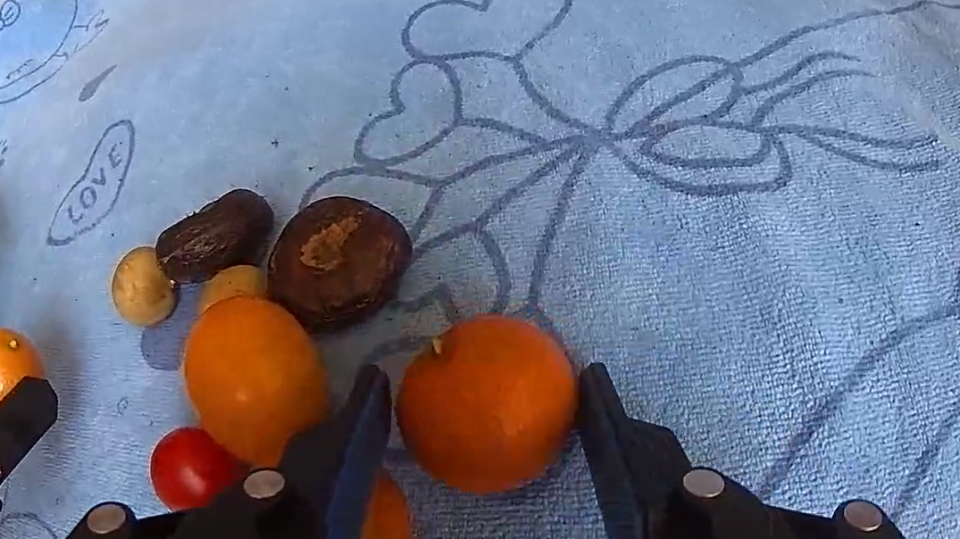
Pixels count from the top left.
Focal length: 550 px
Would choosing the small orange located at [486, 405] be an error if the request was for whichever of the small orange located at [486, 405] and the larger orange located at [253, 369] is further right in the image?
no
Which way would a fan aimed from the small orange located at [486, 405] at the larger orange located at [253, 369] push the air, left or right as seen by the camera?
left
